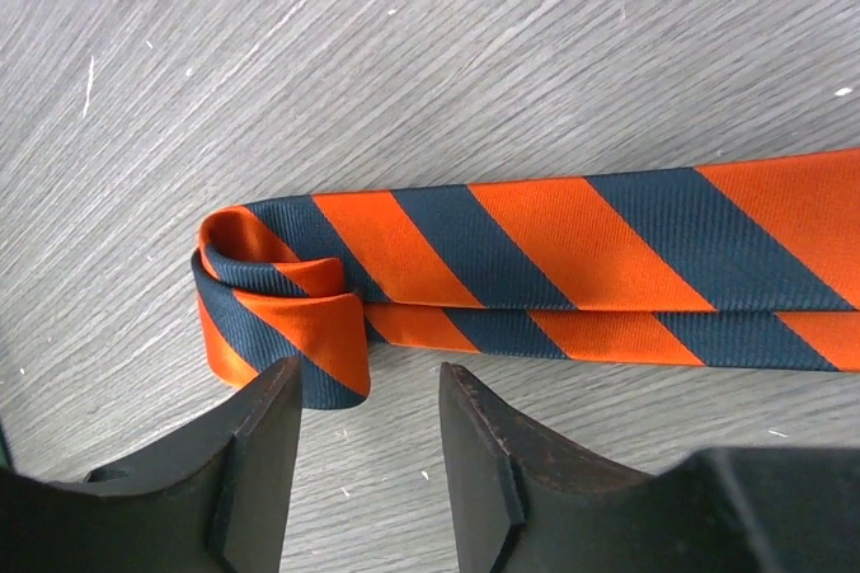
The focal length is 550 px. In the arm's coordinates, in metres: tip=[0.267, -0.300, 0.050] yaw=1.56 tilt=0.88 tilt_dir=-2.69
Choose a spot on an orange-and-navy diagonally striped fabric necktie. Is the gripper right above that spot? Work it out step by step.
Orange-and-navy diagonally striped fabric necktie: pixel (734, 263)
Where the gripper would land: (415, 352)
Error right in the picture ~ 0.085 m
Error up in the picture ~ 0.031 m
Picture right, in the arm's axes = (cos(yaw), sin(yaw)) = (cos(1.56), sin(1.56)) = (0.011, 1.000)
Picture up, in the arm's axes = (-sin(yaw), cos(yaw)) = (-1.000, 0.011)
Move = error right * picture right + error up * picture up = 0.085 * (0.011, 1.000) + 0.031 * (-1.000, 0.011) = (-0.030, 0.085) m
New position = tip + move = (0.267, -0.300) + (-0.030, 0.085) = (0.237, -0.215) m
Length of the move = sqrt((-0.030)**2 + 0.085**2) = 0.090 m
Lined up (within 0.02 m)? 0.090 >= 0.02, so no
